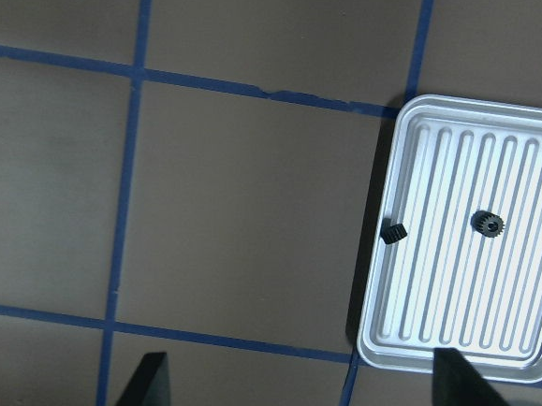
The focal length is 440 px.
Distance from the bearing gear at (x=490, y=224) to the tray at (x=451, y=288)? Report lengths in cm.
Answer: Approximately 7.1 centimetres.
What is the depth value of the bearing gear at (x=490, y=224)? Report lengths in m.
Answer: Approximately 0.406 metres.
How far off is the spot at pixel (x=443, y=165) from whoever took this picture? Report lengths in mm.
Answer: Approximately 401 millimetres.
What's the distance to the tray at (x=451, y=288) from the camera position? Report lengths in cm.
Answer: Approximately 42.3 centimetres.
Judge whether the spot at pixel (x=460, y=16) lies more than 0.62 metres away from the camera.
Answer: Nope.
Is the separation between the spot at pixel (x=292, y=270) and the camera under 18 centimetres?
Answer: Nope.
